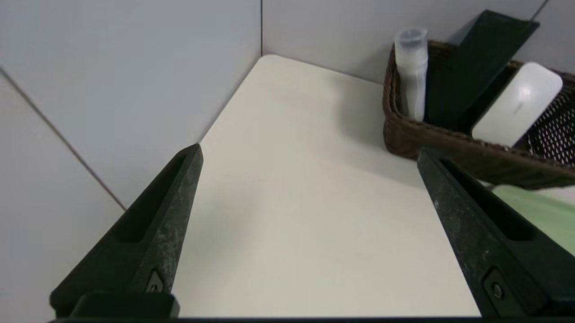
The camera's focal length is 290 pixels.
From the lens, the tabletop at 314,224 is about 0.378 m away.
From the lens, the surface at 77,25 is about 0.205 m away.
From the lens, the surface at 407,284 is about 0.340 m away.
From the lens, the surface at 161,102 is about 0.329 m away.
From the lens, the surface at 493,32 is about 0.381 m away.
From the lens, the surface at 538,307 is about 0.063 m away.
